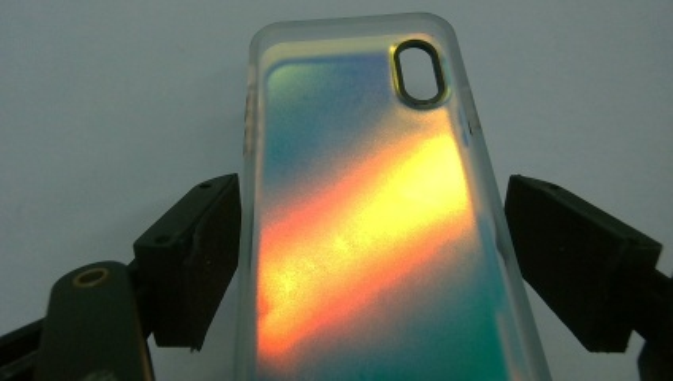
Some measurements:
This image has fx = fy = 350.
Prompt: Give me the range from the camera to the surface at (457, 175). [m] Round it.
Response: Maybe 0.09 m.

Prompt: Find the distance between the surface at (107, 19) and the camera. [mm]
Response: Roughly 170 mm.

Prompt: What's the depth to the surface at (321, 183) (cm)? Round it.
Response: 9 cm, roughly.

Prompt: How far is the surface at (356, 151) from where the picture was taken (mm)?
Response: Roughly 93 mm.

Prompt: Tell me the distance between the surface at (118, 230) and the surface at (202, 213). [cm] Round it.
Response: ~7 cm

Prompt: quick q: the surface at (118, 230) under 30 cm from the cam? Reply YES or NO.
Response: YES.

